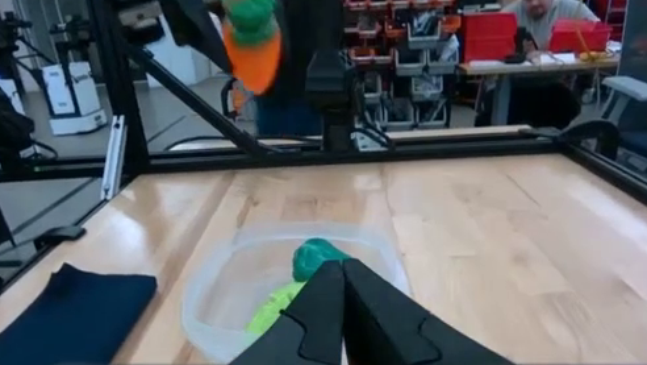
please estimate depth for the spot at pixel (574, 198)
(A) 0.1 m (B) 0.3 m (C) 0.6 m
C
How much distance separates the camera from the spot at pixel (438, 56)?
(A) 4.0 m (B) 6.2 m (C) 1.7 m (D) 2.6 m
D
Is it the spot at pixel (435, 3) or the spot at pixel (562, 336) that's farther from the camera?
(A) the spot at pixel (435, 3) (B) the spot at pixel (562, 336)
A
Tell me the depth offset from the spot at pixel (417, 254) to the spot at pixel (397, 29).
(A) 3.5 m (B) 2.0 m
B
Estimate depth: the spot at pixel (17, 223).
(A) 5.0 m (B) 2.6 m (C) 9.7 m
B
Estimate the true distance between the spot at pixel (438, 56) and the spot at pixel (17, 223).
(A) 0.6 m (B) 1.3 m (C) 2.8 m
C
